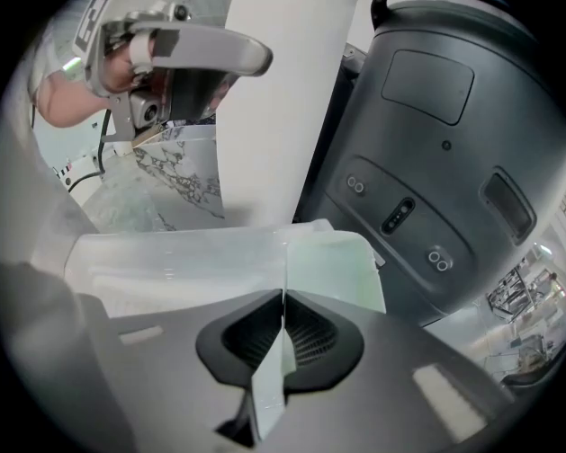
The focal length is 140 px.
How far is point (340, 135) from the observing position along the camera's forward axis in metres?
0.293

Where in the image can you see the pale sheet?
(336, 266)

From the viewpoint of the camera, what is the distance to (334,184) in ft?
1.154

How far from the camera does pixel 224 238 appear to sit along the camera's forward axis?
0.179 meters

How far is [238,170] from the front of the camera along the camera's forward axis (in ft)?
0.952

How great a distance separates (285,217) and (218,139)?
307 millimetres

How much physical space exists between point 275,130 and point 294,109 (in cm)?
6.3

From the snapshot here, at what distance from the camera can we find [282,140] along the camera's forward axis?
0.909ft

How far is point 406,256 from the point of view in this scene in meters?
0.221

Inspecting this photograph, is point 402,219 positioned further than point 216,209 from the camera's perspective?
No

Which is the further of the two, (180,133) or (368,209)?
(180,133)

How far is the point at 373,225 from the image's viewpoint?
0.276 metres

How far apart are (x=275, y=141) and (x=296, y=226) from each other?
0.671 feet

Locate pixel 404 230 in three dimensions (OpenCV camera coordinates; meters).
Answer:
(0.242, 0.009, 0.217)

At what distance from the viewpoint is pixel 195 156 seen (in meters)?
0.418

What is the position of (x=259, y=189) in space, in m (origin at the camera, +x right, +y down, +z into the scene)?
(-0.062, -0.098, 0.346)

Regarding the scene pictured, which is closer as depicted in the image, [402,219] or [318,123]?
[402,219]

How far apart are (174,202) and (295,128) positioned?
56.8 centimetres
